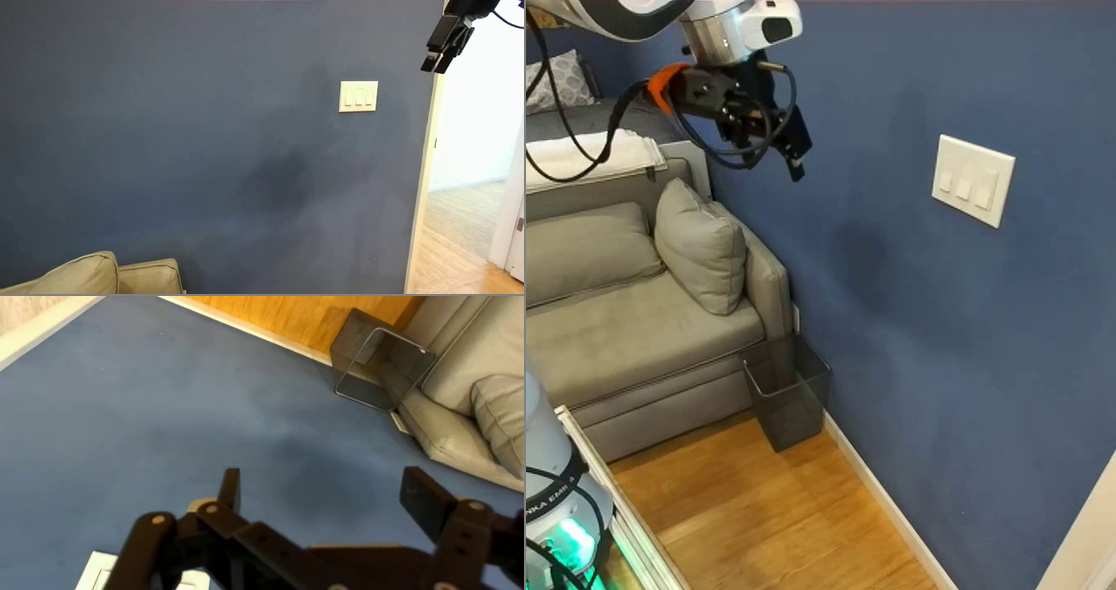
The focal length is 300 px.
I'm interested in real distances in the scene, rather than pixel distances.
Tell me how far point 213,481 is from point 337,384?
27.79 inches

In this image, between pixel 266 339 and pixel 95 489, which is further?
pixel 266 339

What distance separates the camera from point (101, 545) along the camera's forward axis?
1.336ft

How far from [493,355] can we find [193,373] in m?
0.908

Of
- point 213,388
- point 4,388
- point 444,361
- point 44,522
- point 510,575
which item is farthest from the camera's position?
point 444,361

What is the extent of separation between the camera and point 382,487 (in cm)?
77.7

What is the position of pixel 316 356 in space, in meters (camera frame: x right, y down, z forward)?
(0.220, -0.373, 1.268)

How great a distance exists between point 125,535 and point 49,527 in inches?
3.71

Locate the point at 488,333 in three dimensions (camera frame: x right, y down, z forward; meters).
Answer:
(0.669, -0.335, 0.898)

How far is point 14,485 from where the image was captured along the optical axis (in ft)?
1.381

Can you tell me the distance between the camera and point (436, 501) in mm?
128

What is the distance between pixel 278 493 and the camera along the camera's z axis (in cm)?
61.5

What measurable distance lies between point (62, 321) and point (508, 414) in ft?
4.101

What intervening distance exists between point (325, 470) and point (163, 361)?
50.9 centimetres

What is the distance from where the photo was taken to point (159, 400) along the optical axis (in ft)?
2.220

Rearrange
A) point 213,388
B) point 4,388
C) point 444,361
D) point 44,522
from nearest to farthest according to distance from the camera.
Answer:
point 44,522 → point 4,388 → point 213,388 → point 444,361

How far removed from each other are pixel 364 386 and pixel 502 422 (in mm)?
480

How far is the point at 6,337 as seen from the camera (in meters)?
0.612

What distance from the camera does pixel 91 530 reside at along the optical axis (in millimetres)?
417

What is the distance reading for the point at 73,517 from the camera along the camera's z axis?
421 millimetres

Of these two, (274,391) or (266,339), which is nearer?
(274,391)

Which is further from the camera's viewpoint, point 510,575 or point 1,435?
point 1,435

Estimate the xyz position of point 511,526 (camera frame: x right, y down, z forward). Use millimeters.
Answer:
(91, 30, 111)
